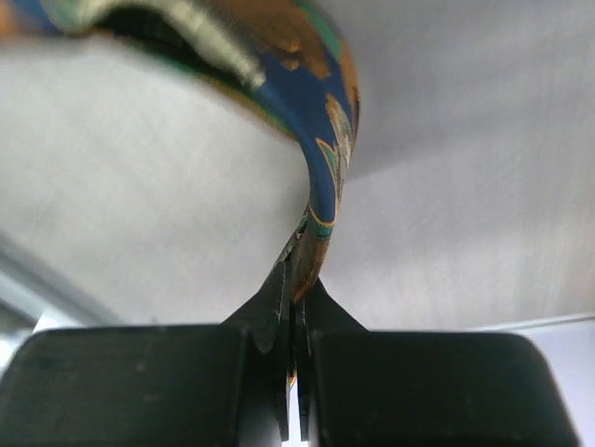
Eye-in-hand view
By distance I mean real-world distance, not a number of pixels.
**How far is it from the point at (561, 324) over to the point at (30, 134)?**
About 34 cm.

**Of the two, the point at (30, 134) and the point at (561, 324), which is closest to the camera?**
The point at (30, 134).

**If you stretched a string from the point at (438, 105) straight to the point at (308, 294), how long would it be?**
About 9 cm.

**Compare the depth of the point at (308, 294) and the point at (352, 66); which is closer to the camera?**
The point at (308, 294).

